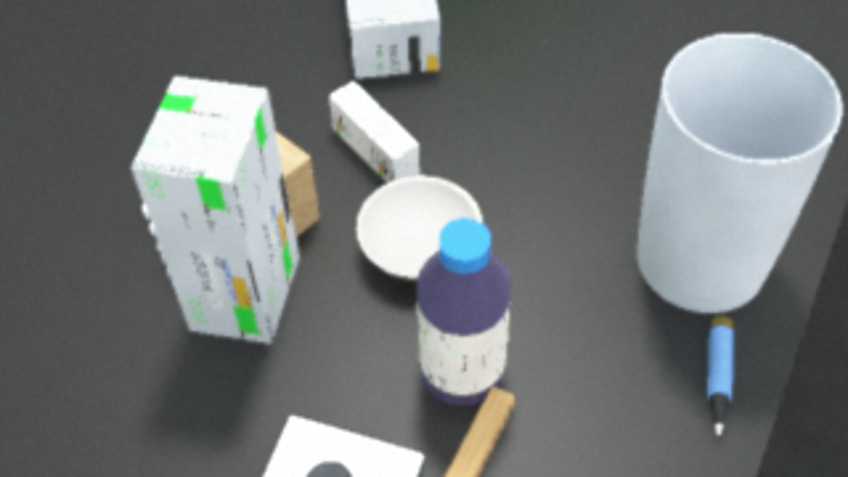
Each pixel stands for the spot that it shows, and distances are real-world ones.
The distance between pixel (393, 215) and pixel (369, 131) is 7 centimeters.
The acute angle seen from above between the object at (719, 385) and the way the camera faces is 13°.
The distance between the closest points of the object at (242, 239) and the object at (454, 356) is 10 centimeters.
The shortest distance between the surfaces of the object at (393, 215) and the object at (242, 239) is 4 centimeters.
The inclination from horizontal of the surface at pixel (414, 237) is 0°.
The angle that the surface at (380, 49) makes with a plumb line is 0°.
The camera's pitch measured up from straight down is 36°.
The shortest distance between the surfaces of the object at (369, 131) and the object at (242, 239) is 9 centimeters.
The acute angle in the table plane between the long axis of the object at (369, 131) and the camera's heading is 36°.
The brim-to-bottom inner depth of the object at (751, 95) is 17 centimeters.
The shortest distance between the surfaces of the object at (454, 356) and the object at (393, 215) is 3 centimeters.
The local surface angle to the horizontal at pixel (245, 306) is 90°.
